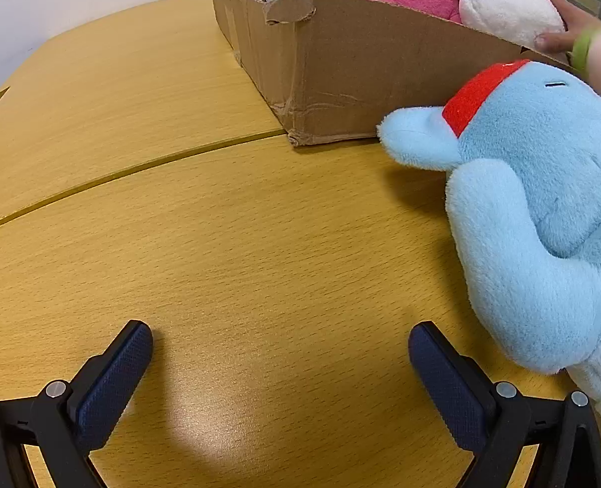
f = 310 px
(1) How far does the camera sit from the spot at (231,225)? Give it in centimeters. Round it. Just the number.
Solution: 15
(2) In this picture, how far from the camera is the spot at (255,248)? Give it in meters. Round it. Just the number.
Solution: 0.15
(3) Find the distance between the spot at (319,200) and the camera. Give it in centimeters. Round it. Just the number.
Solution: 17
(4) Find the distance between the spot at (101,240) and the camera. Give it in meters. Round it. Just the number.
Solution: 0.14
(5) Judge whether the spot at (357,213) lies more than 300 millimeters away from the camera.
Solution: no
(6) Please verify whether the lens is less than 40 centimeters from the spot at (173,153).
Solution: yes
